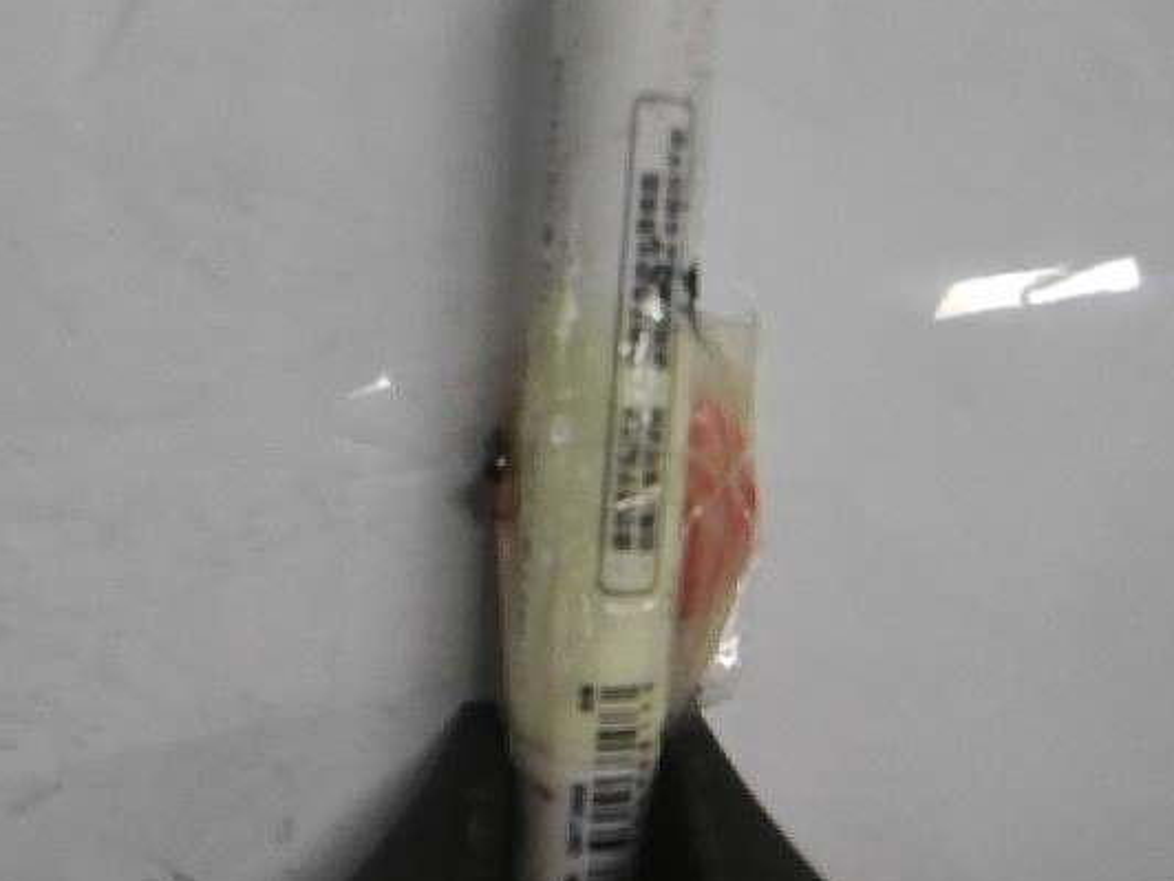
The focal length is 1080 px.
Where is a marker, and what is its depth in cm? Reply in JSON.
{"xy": [594, 502], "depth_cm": 8.8}
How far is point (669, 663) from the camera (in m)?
0.094
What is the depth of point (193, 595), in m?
0.104
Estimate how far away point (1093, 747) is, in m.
0.139
